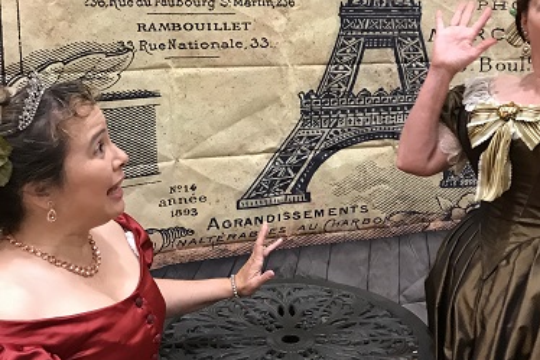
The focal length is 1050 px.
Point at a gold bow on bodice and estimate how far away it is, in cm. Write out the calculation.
Pixel: (501, 140)
Edges: (477, 200), (521, 106)
Size in the image = sqrt((521 - 477)^2 + (200 - 106)^2) = 104 px
True size ≈ 21.3 cm
Distance = focal length * true size / size in the image = 1050 * 21.3 / 104 = 215.0 cm
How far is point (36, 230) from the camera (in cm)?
179.5
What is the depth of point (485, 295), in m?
2.175
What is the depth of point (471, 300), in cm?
220.3
